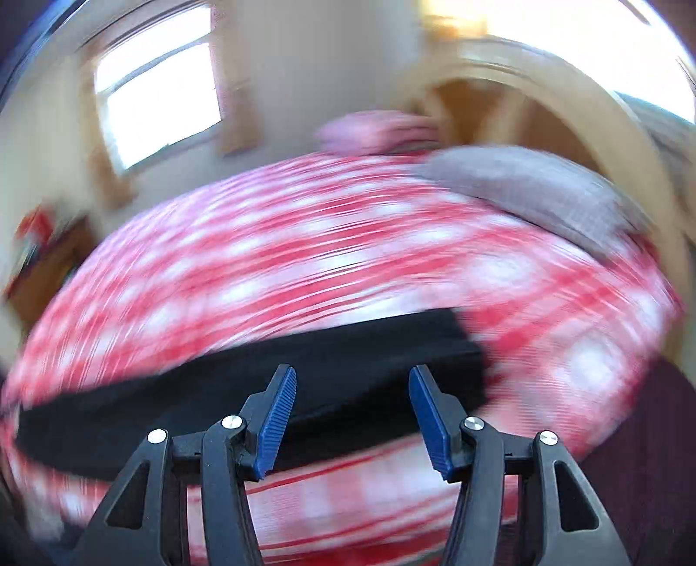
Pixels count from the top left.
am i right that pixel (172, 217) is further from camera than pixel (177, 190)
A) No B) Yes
A
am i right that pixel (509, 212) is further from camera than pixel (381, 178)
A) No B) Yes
A
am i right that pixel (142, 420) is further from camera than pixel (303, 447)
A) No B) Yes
B
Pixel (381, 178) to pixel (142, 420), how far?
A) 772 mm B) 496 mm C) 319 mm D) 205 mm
A
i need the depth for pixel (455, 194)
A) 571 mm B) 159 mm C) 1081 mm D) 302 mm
A
